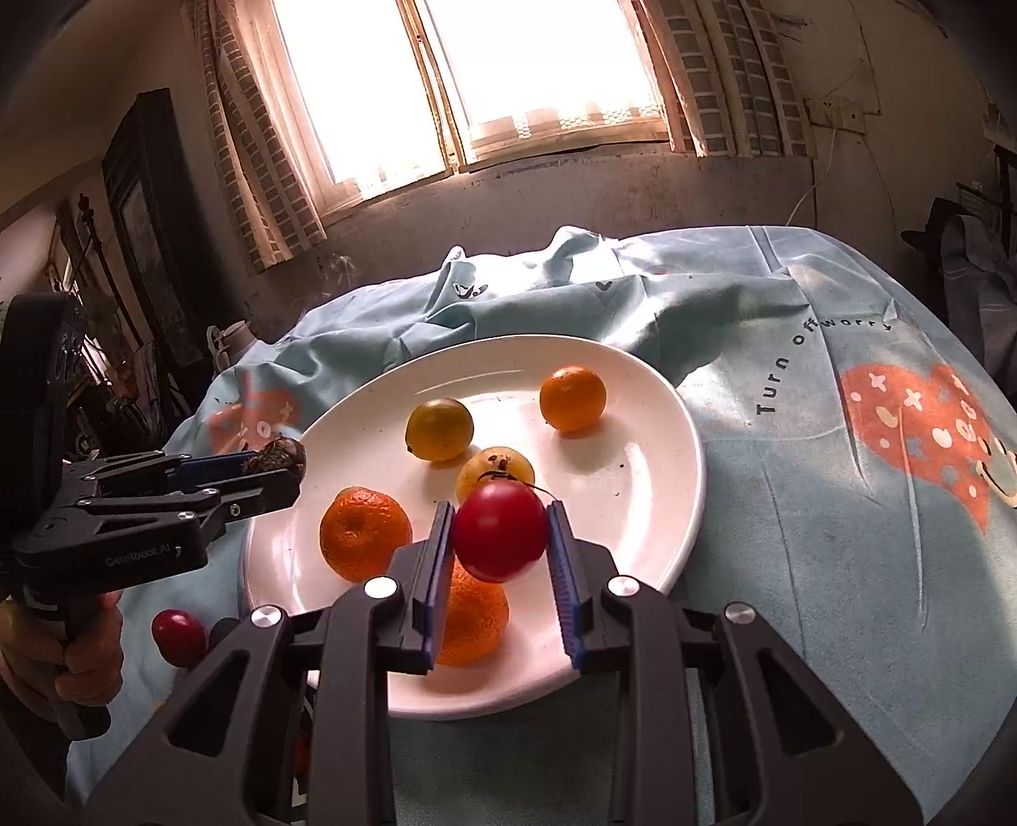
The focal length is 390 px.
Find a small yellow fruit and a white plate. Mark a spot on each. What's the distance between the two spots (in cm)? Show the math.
Small yellow fruit: pixel (492, 460), depth: about 17.8 cm
White plate: pixel (630, 483), depth: about 18.7 cm
Gap in the image plane: about 7.0 cm
Depth gap = 18.7 - 17.8 = 0.9 cm
Distance = sqrt(gap in the image plane^2 + depth gap^2) = sqrt(7.0^2 + 0.9^2) = 7.1 cm
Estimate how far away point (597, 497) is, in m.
0.188
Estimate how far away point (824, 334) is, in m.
0.206
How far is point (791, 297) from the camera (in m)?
0.233
